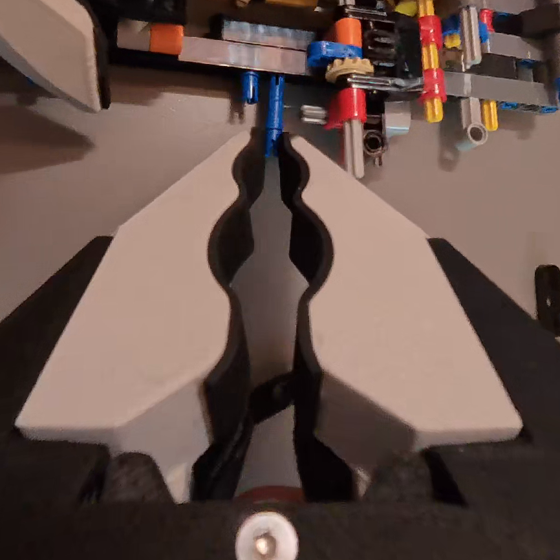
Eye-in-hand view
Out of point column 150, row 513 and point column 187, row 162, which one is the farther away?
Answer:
point column 187, row 162
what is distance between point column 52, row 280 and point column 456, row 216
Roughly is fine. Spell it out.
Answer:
five inches
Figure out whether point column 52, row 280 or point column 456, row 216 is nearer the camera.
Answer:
point column 52, row 280
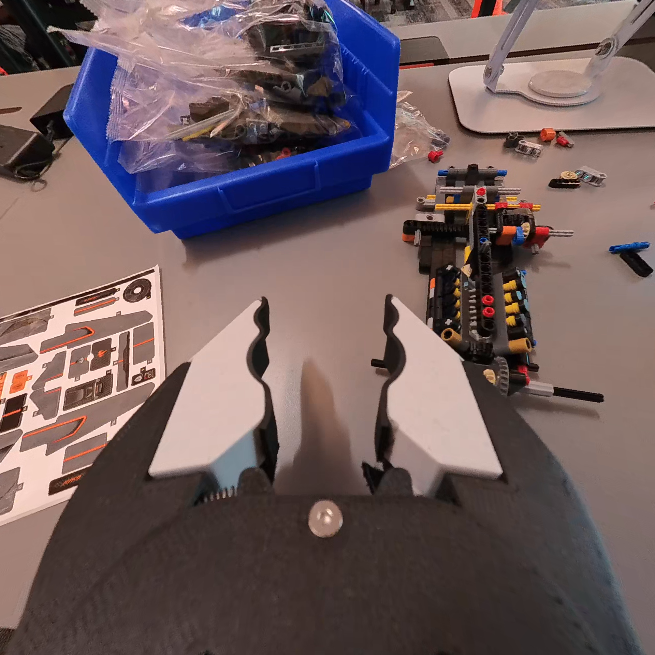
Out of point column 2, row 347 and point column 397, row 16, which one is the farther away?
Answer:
point column 397, row 16
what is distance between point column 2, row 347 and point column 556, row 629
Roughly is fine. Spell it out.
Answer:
thirteen inches
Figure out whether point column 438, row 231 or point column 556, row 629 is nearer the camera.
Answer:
point column 556, row 629
